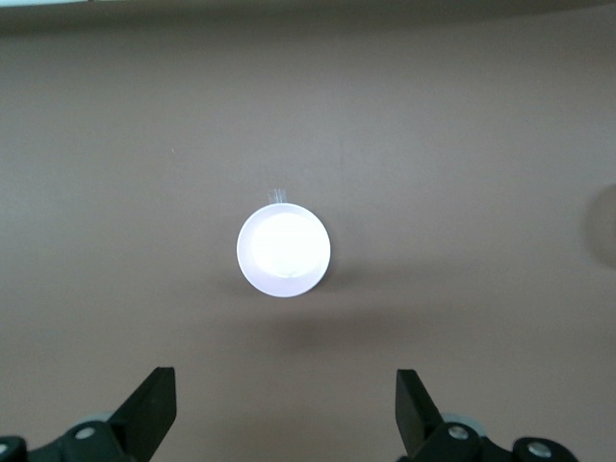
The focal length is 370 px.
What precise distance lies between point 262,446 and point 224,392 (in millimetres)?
95

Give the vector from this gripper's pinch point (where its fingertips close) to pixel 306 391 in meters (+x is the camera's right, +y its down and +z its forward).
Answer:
(0.004, 0.159, 0.362)

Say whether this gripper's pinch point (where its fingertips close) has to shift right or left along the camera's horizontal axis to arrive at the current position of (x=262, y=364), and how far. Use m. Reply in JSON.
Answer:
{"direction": "left", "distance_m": 0.059}

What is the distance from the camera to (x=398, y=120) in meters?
0.500

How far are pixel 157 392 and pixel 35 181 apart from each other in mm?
534

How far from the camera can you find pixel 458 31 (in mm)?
490

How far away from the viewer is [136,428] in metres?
0.116

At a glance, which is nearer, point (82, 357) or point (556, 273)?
point (556, 273)

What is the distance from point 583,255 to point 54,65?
773 mm

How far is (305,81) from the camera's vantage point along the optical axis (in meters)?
0.502

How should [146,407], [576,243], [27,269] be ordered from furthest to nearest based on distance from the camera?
[27,269], [576,243], [146,407]

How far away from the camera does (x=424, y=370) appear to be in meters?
0.517

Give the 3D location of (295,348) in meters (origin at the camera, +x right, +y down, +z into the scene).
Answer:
(-0.021, 0.160, 0.524)

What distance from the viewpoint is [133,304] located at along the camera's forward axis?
0.529 m

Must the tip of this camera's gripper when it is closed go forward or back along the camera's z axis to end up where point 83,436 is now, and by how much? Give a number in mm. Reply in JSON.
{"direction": "back", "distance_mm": 64}

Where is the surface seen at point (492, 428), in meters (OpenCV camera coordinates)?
(0.254, 0.271, 0.518)

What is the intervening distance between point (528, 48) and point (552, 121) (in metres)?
0.101

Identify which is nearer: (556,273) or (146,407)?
(146,407)

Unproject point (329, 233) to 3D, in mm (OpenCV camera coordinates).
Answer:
(26, -2, 514)

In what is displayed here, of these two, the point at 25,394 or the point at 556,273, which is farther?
the point at 25,394

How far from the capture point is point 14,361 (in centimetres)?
54.1

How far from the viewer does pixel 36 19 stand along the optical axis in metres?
0.513

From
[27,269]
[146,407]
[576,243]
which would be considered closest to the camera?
[146,407]

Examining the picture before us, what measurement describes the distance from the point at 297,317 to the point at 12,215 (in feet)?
1.422

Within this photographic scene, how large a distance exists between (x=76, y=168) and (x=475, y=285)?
579 mm

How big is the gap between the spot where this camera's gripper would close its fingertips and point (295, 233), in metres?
0.354

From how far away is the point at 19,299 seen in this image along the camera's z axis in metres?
0.535
